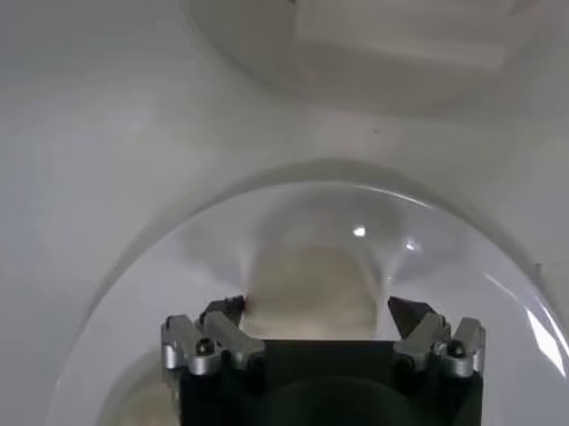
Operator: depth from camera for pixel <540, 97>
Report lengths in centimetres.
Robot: 27.4 centimeters
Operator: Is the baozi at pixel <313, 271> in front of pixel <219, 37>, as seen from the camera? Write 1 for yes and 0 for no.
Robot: 1
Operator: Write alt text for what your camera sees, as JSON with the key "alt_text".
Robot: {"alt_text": "A robot gripper reaches over a glossy white dish towards a pale, blurry item, with another white object on the surface beyond."}
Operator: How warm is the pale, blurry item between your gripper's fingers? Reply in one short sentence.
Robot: I can't tell its temperature from a photo.
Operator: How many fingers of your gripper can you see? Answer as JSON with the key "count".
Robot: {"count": 2}
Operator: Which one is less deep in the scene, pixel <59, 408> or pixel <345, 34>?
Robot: Pixel <59, 408>
